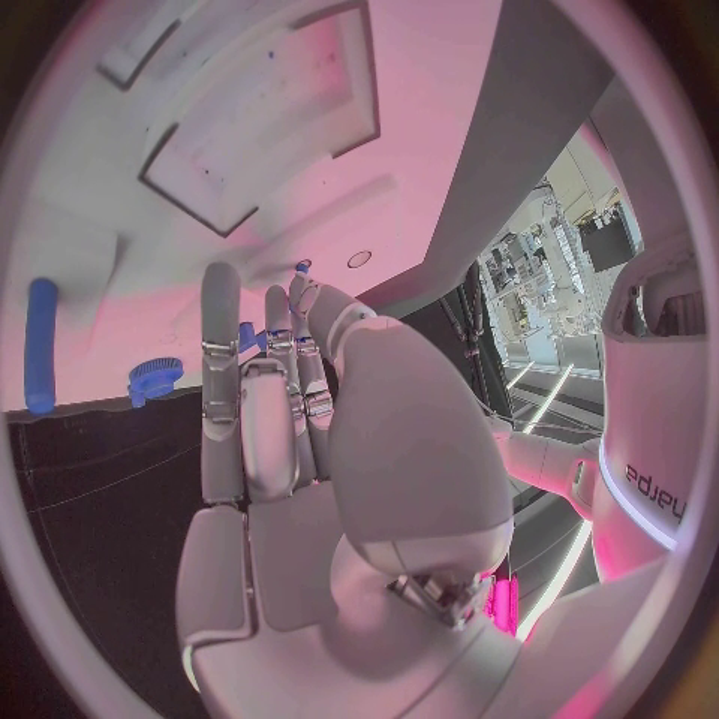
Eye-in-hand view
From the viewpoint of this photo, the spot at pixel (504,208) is 17.8 cm away.
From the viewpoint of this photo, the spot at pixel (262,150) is 4.4 cm away.
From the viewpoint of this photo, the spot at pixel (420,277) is 31.3 cm away.
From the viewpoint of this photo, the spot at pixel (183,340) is 14.4 cm away.
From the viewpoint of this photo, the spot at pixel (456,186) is 12.1 cm away.
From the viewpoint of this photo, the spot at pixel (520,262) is 243.5 cm away.
